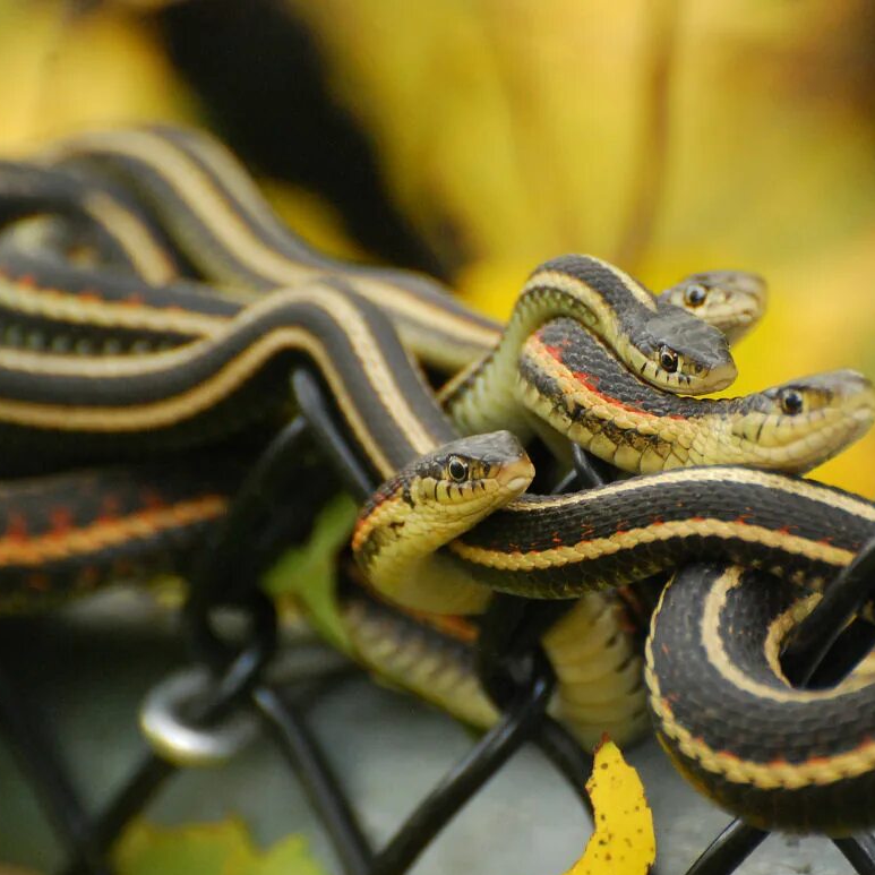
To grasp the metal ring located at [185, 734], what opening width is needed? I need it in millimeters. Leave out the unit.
18

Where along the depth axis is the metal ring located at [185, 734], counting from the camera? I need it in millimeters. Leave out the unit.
265

